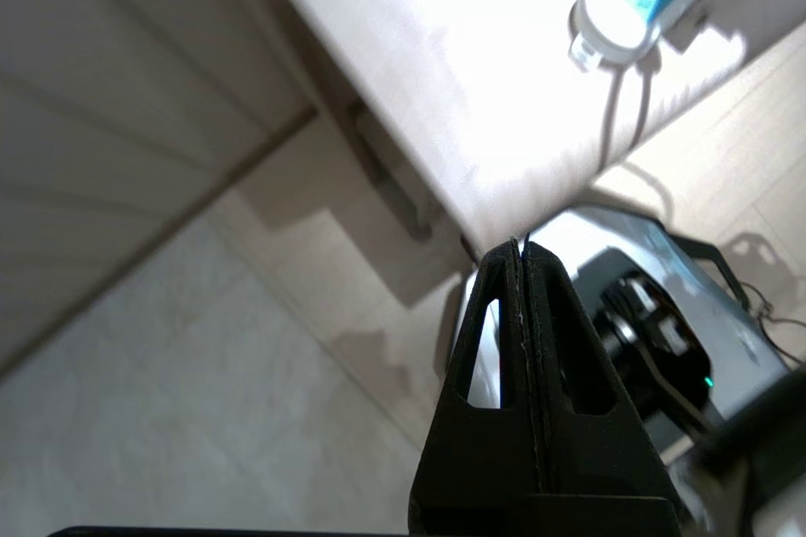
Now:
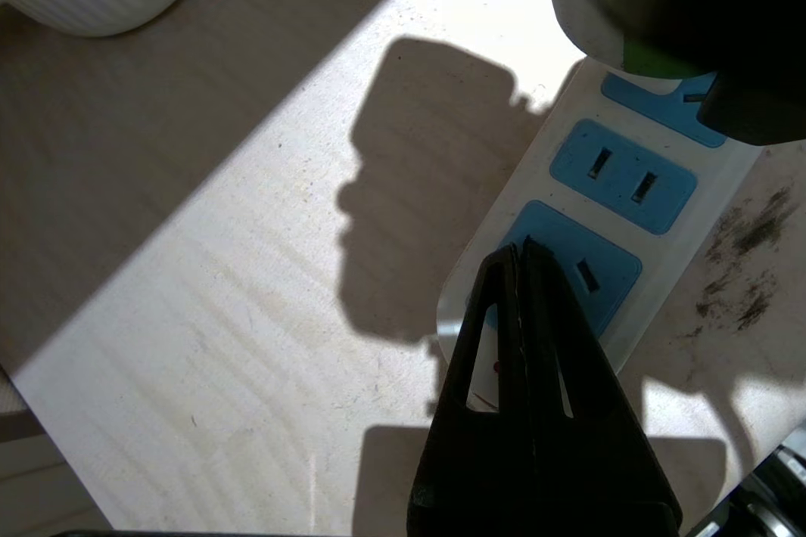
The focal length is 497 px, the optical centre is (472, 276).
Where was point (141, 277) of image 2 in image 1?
out of view
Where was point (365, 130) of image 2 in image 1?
out of view
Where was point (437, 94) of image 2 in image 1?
out of view
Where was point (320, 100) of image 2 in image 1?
out of view
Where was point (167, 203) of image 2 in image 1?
out of view
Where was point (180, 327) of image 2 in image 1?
out of view
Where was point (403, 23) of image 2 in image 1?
out of view
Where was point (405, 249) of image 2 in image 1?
out of view
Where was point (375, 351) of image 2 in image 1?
[498, 23]
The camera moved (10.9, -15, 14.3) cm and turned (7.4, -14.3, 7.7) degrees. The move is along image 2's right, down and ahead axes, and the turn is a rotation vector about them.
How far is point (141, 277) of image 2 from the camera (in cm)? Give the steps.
Match in image 1: out of view, so can't triangulate
Depth by eye: about 19.0 cm
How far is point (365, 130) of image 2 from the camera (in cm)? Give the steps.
Match in image 1: out of view, so can't triangulate
Depth by eye: about 18.2 cm
